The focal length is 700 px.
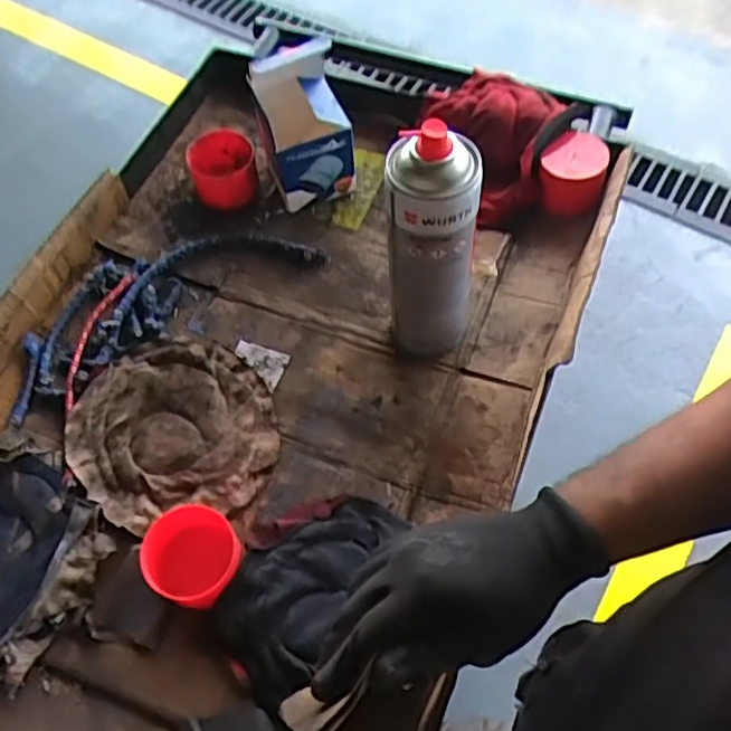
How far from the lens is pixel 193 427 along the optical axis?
1.983ft

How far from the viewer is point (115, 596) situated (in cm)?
53.7

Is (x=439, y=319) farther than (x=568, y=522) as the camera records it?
Yes

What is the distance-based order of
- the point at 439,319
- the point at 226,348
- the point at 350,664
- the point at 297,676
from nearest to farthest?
the point at 350,664 → the point at 297,676 → the point at 439,319 → the point at 226,348

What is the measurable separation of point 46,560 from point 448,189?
1.360ft

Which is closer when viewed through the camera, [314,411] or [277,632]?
[277,632]

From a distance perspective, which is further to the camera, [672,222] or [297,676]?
[672,222]

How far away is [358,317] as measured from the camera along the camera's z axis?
0.649 metres

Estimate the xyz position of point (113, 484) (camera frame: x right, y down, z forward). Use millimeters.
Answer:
(-210, 99, 584)

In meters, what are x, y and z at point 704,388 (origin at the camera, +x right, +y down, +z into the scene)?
(0.728, 0.049, 1.506)

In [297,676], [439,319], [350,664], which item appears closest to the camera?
[350,664]

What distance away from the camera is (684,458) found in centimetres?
39.7

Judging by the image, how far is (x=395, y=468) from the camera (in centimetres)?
57.4

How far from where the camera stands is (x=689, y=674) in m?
0.321

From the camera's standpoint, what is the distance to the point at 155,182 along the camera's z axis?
2.550 feet

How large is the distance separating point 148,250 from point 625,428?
116.2cm

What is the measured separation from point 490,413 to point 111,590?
331 mm

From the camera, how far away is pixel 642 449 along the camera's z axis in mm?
414

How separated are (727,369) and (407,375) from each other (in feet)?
3.926

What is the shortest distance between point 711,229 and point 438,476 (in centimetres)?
155.9

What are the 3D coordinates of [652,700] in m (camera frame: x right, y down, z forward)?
(0.138, 0.161, 0.338)

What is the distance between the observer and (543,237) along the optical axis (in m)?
0.683

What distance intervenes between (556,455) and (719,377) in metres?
0.396
